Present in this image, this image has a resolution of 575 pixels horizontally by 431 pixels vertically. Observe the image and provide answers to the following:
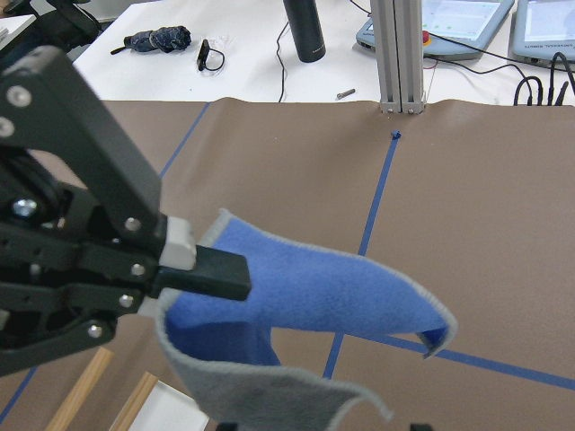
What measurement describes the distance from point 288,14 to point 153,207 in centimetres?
93.2

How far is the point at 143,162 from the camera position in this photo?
168 millimetres

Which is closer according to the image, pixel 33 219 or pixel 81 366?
pixel 33 219

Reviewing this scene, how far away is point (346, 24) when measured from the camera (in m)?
1.096

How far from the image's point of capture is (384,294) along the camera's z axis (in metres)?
0.231

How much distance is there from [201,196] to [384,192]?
0.300 meters

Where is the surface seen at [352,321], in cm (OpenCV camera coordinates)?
(3.5, 5.9, 22.9)

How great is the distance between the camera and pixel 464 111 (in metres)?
0.648

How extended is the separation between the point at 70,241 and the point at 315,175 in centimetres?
52.1

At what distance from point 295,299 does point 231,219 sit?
5.8 centimetres

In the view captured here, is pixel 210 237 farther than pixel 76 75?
Yes

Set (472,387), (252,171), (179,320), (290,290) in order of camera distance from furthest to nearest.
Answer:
(252,171) > (472,387) > (290,290) > (179,320)

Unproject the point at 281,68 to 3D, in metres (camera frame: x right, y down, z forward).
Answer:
(-0.018, -0.369, 1.053)

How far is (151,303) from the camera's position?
178mm

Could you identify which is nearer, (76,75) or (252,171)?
(76,75)

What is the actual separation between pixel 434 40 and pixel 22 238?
939 mm

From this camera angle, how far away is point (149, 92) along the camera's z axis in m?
1.162

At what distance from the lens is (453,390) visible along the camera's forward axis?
0.421 meters

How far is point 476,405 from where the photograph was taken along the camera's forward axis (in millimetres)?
407

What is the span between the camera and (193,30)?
1.326m

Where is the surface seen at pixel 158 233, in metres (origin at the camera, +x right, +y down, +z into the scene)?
(-0.051, 0.008, 0.162)

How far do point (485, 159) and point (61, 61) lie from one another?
0.570 m

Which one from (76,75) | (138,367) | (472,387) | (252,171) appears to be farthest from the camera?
(252,171)
